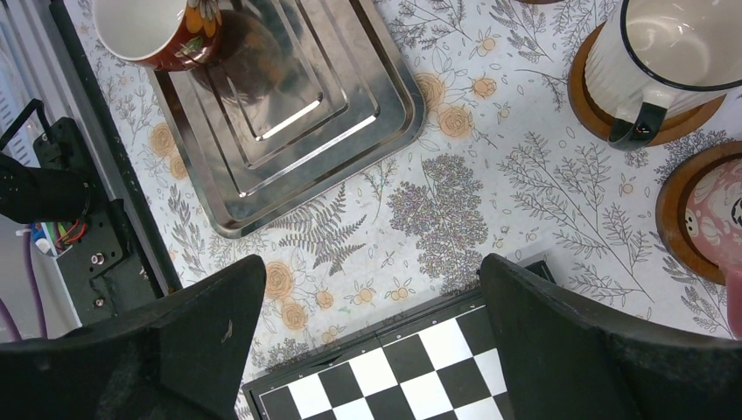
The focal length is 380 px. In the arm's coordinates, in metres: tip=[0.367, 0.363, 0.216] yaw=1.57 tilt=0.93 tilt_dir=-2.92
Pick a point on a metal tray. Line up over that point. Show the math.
Metal tray: at (302, 105)
Spot straight below the gripper: (438, 239)
Error right in the picture ≈ -0.137 m
Error up in the picture ≈ 0.135 m
Picture right, in the arm's axes = (cos(yaw), sin(yaw)) = (cos(1.57), sin(1.57)) = (0.001, 1.000)
Picture up, in the arm's axes = (-sin(yaw), cos(yaw)) = (-1.000, 0.001)
Move = error right * picture right + error up * picture up = -0.137 * (0.001, 1.000) + 0.135 * (-1.000, 0.001) = (-0.135, -0.137) m
Target = tip + move = (0.367, 0.363) + (-0.135, -0.137) = (0.232, 0.226) m
Length of the move = sqrt((-0.135)^2 + (-0.137)^2) = 0.192 m
Lined up before moving (within 0.02 m)? 0.192 >= 0.02, so no
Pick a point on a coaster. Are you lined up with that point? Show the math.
Coaster: at (678, 126)
Spot straight below the gripper: (438, 239)
Error right in the picture ≈ 0.185 m
Error up in the picture ≈ 0.088 m
Picture right, in the arm's axes = (cos(yaw), sin(yaw)) = (cos(1.57), sin(1.57)) = (0.001, 1.000)
Picture up, in the arm's axes = (-sin(yaw), cos(yaw)) = (-1.000, 0.001)
Move = error right * picture right + error up * picture up = 0.185 * (0.001, 1.000) + 0.088 * (-1.000, 0.001) = (-0.088, 0.185) m
Target = tip + move = (0.367, 0.363) + (-0.088, 0.185) = (0.279, 0.548) m
Length of the move = sqrt((-0.088)^2 + 0.185^2) = 0.205 m
Lined up (within 0.02 m)? 0.205 >= 0.02, so no
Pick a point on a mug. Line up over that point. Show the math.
Mug: at (140, 28)
Spot straight below the gripper: (438, 239)
Error right in the picture ≈ -0.297 m
Error up in the picture ≈ 0.216 m
Picture right, in the arm's axes = (cos(yaw), sin(yaw)) = (cos(1.57), sin(1.57)) = (0.001, 1.000)
Picture up, in the arm's axes = (-sin(yaw), cos(yaw)) = (-1.000, 0.001)
Move = error right * picture right + error up * picture up = -0.297 * (0.001, 1.000) + 0.216 * (-1.000, 0.001) = (-0.216, -0.297) m
Target = tip + move = (0.367, 0.363) + (-0.216, -0.297) = (0.151, 0.066) m
Length of the move = sqrt((-0.216)^2 + (-0.297)^2) = 0.367 m
Lined up before moving (within 0.02 m)? 0.367 >= 0.02, so no
